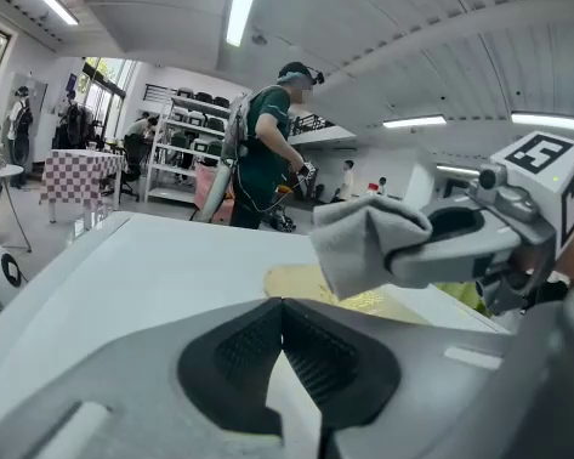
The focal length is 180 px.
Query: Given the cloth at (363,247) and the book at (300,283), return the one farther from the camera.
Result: The book
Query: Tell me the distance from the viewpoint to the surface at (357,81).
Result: ~2.48 m
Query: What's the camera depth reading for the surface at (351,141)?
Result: ~5.22 m
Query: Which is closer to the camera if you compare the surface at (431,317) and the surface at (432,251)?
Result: The surface at (432,251)
